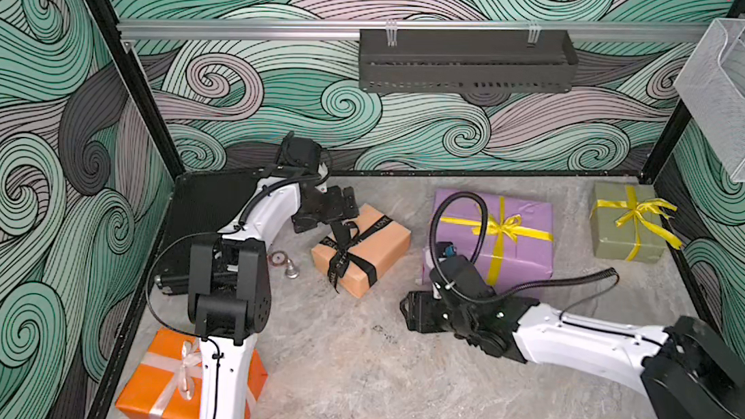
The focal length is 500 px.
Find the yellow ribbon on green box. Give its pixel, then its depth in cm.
(641, 213), 106.2 cm
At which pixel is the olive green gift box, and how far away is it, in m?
(627, 220), 1.056 m
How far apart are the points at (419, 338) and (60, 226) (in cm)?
66.6
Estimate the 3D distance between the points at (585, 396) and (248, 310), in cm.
61.5
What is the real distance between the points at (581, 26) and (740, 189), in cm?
44.5
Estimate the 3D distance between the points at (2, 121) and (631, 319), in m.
1.130
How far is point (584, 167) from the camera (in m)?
1.276
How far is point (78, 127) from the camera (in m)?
0.894
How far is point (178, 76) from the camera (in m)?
1.073
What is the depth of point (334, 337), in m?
0.958
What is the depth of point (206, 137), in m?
1.205
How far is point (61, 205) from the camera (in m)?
0.848
